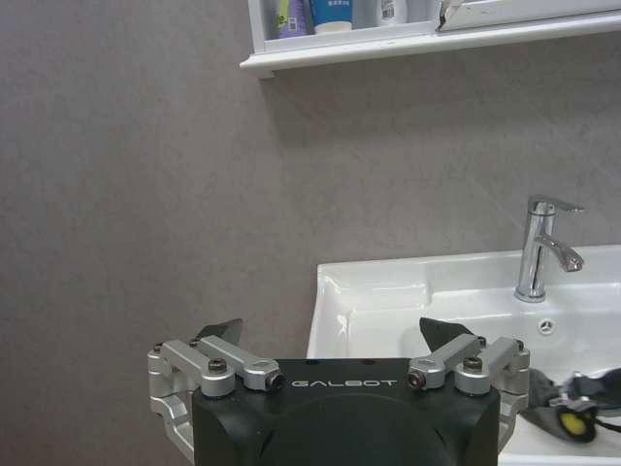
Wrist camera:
Looking at this photo, is the spot at pixel (222,133) or the spot at pixel (588,428) farther from where the picture was taken?
=> spot at pixel (222,133)
does the spot at pixel (152,125) sit further than 1 metre away from the lens
Write 1 for yes and 0 for no.
=> 0
Estimate how far from the lens the spot at pixel (457,285) is. Measure in m.
=> 0.754
Of the spot at pixel (569,183) and the spot at pixel (112,279), which lies nearer to the camera?
=> spot at pixel (569,183)
Given 1 metre, is the spot at pixel (497,283) nearer the camera than that? Write 1 for yes and 0 for no.
=> 1
Roughly how far is the spot at pixel (588,428) from the spot at pixel (457,285) in the actual scene, in m?
=> 0.299
